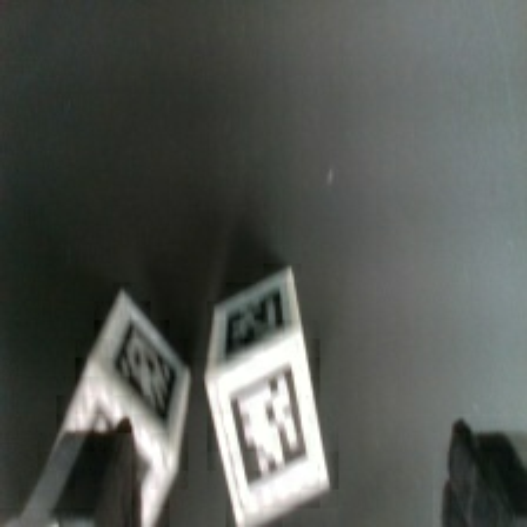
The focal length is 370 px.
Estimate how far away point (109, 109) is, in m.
0.127
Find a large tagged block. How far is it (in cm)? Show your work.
Pixel: (257, 379)
Endpoints: (212, 407), (312, 390)
Span in pixels = √((312 - 212)² + (407 - 390)²) = 101 px
Real span ≈ 3.1 cm
Depth = focal length × real span / span in pixels = 370 × 3.1 / 101 = 11.4 cm
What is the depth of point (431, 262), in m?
0.142
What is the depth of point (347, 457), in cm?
15.5
